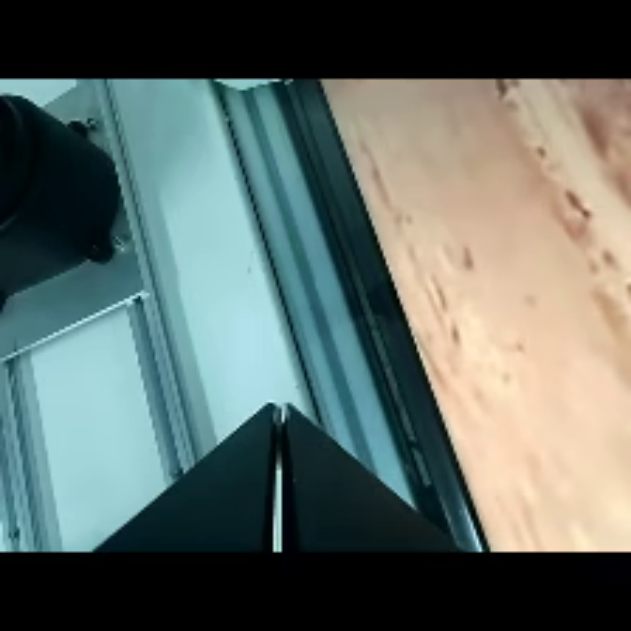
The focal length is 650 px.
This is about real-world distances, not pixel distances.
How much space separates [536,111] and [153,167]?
0.264 meters

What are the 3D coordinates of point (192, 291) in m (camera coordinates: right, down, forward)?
(-0.056, -0.039, 0.445)

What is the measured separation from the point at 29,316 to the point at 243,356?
0.182 metres

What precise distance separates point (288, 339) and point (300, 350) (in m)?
0.010

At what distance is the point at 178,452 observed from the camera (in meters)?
0.422

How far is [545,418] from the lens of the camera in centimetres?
33.5

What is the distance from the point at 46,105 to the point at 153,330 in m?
0.230

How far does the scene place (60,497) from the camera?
1.511 feet

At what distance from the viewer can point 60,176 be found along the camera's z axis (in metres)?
0.426

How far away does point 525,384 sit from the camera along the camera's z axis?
0.343 meters

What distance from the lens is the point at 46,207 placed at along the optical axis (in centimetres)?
42.3

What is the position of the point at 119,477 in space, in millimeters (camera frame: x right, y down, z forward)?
(-105, 89, 443)

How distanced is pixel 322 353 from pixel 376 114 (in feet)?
0.514

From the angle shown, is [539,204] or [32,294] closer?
[539,204]

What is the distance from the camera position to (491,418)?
0.346 meters

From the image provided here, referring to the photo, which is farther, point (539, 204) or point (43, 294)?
point (43, 294)

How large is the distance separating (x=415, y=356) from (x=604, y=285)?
0.103 meters

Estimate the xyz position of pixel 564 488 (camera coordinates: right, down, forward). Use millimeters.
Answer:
(146, 71, 326)

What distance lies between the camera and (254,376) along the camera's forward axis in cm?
41.3

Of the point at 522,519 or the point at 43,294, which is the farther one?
the point at 43,294

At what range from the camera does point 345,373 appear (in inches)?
15.26
